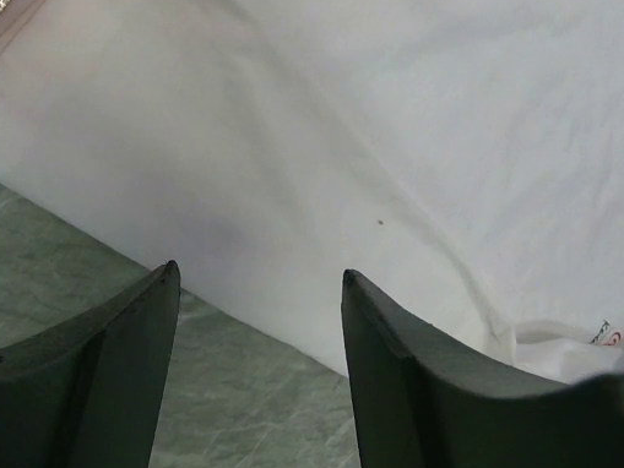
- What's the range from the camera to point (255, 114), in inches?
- 9.0 in
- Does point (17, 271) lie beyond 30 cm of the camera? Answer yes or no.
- no
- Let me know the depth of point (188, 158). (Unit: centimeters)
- 21.7 cm
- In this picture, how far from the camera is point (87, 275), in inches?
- 8.2 in
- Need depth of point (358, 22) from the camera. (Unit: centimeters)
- 24.5 cm
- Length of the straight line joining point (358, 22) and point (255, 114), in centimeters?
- 7.4 cm
